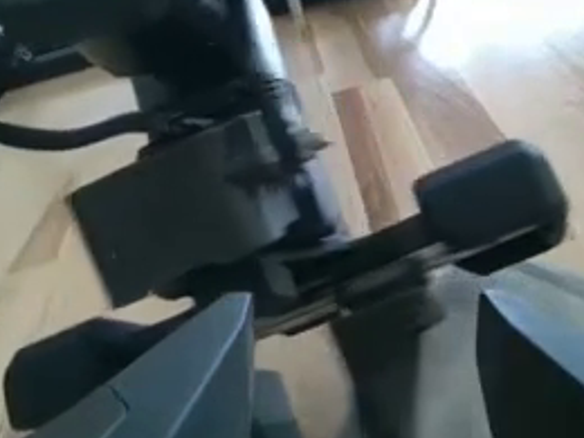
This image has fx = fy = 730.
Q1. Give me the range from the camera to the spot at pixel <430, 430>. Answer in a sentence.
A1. From the viewpoint of this photo, the spot at pixel <430, 430> is 23.2 centimetres away.

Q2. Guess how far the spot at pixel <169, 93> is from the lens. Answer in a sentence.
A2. The spot at pixel <169, 93> appears at a camera distance of 21.1 centimetres.

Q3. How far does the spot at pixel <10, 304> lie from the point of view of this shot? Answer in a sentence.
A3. From the viewpoint of this photo, the spot at pixel <10, 304> is 40.5 centimetres away.

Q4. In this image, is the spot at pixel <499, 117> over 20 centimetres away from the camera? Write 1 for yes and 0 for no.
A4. 1

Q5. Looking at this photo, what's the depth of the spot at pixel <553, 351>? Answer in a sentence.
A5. The distance from the camera to the spot at pixel <553, 351> comes out to 8.2 centimetres.

